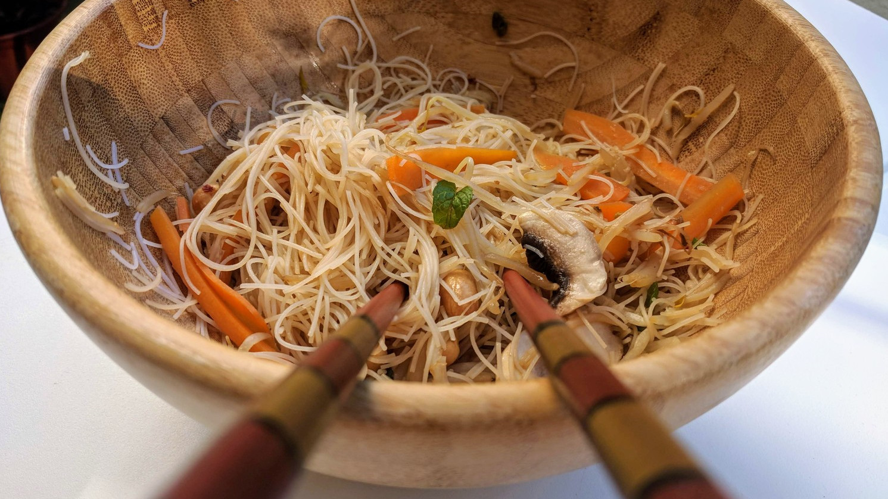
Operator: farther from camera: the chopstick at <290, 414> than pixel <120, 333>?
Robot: no
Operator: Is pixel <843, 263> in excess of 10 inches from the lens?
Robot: no
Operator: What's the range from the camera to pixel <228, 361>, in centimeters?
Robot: 16.2 centimeters
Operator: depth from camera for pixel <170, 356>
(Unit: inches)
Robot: 6.5 inches
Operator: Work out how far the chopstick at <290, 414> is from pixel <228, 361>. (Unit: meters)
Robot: 0.037 meters
